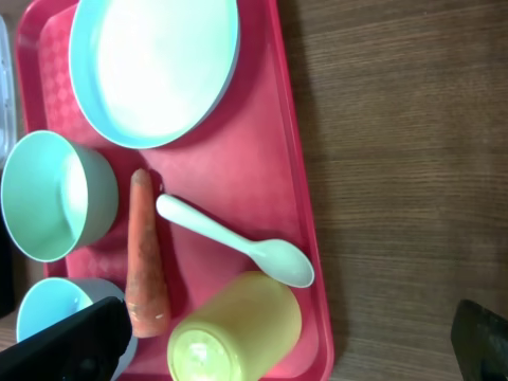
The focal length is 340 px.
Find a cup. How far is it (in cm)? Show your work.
Location: (59, 197)
Edges: (2, 176), (110, 226)
Size in the image = √((110 − 2)² + (226 − 176)²) = 119 px
Actual size ≈ 11.7 cm
Distance from the camera = focal length × actual size / size in the image = 340 × 11.7 / 119 = 33.4 cm
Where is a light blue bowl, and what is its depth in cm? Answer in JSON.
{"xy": [156, 48], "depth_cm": 31.5}
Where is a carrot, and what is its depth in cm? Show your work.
Location: (146, 292)
Edges: (130, 190), (152, 335)
Size in the image = √((152 − 130)² + (335 − 190)²) = 147 px
Actual size ≈ 12.7 cm
Distance from the camera = focal length × actual size / size in the image = 340 × 12.7 / 147 = 29.4 cm
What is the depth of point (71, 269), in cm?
36.2
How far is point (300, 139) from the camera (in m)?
0.271
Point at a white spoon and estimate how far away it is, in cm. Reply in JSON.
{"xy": [277, 257], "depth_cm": 26.3}
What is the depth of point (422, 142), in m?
0.239
